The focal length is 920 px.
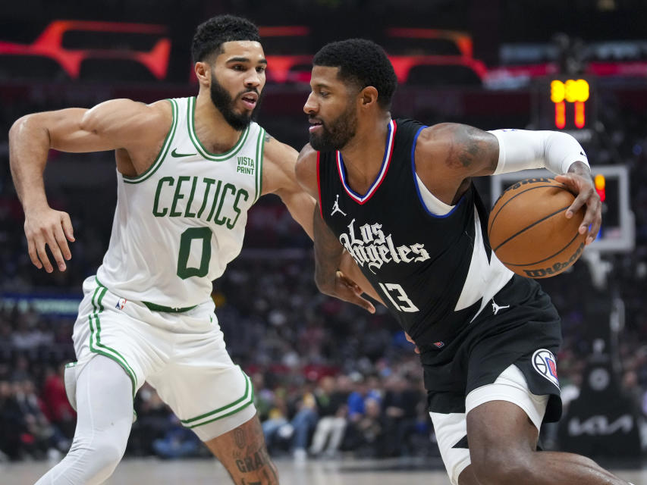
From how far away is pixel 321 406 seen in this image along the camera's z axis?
13.7m

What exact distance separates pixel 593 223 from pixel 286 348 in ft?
50.9

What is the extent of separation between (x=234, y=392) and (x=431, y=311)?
1.11m

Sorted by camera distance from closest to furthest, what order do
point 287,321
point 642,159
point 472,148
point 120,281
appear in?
point 472,148, point 120,281, point 287,321, point 642,159

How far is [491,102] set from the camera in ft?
82.7

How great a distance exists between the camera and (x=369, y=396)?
13.7 metres

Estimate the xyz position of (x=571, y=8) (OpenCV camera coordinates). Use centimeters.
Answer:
(761, -718, 2839)

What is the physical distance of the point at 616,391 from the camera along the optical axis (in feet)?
36.7

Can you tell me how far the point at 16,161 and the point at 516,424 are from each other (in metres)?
2.41

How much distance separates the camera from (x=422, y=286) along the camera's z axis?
399cm

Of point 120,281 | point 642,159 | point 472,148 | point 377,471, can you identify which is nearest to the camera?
point 472,148

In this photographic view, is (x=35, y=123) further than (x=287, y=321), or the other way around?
(x=287, y=321)

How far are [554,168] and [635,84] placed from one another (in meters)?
23.0

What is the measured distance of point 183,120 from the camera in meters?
4.54

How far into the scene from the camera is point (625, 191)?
33.6ft

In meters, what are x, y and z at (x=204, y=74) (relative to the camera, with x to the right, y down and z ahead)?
(-0.60, -0.85, 4.66)

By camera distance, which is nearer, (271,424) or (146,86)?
(271,424)

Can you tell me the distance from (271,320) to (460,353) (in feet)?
55.8

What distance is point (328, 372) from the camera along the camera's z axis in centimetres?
1691

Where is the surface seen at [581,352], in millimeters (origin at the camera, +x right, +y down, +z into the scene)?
(4271, 1828, 15317)

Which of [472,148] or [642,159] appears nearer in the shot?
[472,148]

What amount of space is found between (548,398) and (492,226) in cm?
74

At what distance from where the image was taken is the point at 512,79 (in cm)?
2648
